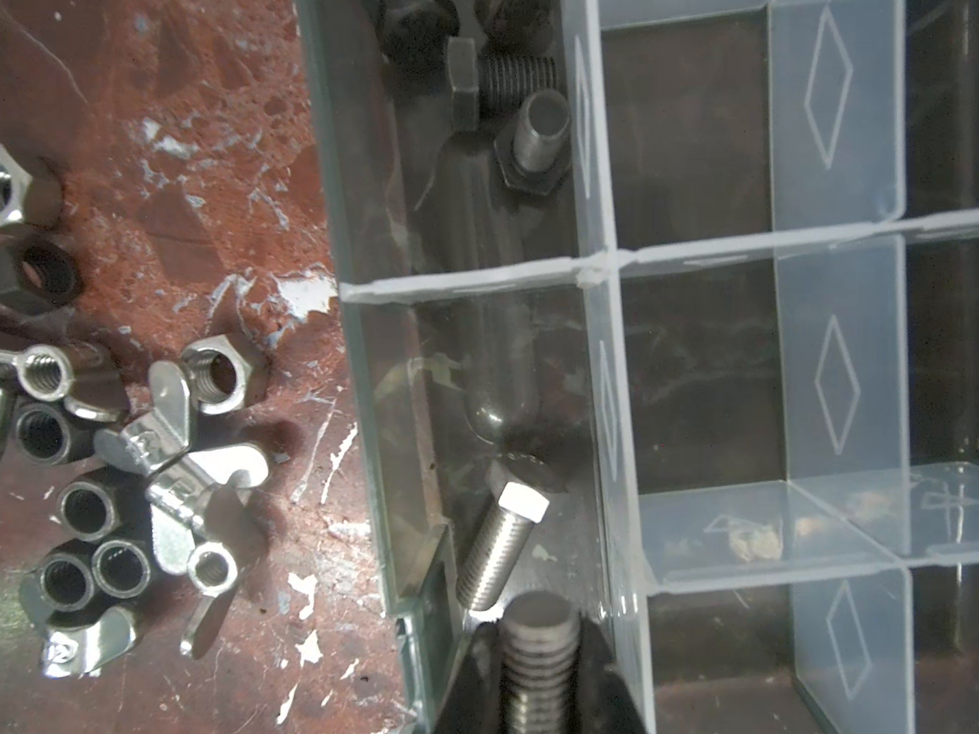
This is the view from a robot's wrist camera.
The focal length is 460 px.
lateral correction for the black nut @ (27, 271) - Left 16 cm.
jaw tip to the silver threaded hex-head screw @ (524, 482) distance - 5 cm.
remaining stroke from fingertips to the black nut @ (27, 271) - 8 cm.
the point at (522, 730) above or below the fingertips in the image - Below.
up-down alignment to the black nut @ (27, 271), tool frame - Up 5 cm.
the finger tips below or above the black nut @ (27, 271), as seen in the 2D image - Below.
